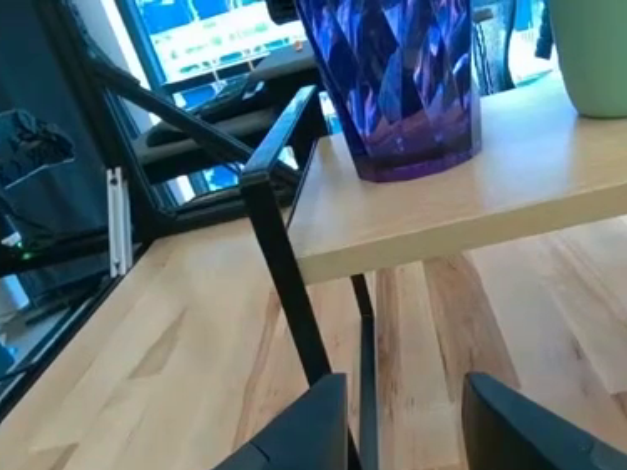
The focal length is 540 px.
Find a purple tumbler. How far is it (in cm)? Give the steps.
Position in the image: (392, 44)
Edges: (328, 92), (471, 79)
Size in pixels = √((471 - 328)² + (92 - 79)²) = 144 px
Real size ≈ 6.2 cm
Depth = focal length · real size / size in pixels = 540 · 6.2 / 144 = 23.2 cm
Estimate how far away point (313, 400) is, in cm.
8.9
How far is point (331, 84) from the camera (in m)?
0.234
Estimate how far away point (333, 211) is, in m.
0.231
